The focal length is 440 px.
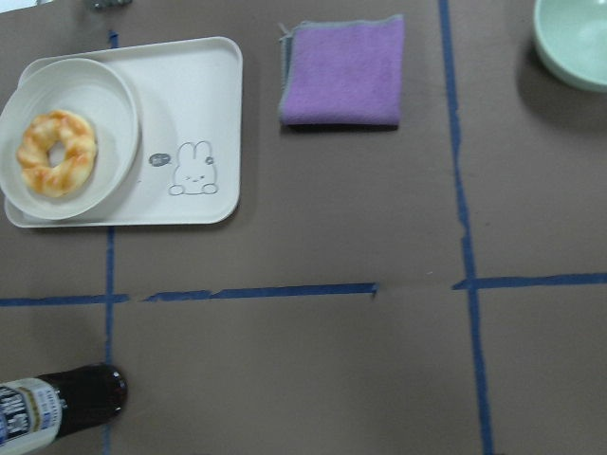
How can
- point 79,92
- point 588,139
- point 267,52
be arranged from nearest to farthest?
point 588,139 < point 267,52 < point 79,92

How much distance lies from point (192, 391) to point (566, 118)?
471 mm

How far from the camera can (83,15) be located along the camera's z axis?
1.878ft

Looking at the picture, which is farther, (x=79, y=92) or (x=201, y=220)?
(x=79, y=92)

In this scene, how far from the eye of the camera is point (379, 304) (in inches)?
17.24

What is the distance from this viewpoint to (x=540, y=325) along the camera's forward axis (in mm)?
404

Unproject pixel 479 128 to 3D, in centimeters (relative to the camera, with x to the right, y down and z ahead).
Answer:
(17.6, -9.9, 44.3)

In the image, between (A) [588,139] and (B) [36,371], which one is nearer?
(A) [588,139]

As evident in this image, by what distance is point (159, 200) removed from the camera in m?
0.51

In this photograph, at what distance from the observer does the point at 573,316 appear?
400mm

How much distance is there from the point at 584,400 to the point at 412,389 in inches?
5.88

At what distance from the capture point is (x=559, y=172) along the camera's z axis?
1.380 ft

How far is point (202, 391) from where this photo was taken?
0.46 metres

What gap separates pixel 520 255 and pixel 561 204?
63mm

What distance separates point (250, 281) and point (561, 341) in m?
0.30

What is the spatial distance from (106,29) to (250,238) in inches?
13.36

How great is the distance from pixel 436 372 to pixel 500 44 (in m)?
0.34

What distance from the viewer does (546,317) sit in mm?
404

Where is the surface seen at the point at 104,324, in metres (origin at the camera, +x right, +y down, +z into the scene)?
(-0.228, 0.113, 0.500)

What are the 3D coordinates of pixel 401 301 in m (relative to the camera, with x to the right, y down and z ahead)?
(0.096, 0.075, 0.434)

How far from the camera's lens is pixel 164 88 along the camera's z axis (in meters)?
0.53

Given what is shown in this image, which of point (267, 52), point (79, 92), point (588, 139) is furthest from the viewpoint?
point (79, 92)

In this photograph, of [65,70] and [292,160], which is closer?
[292,160]
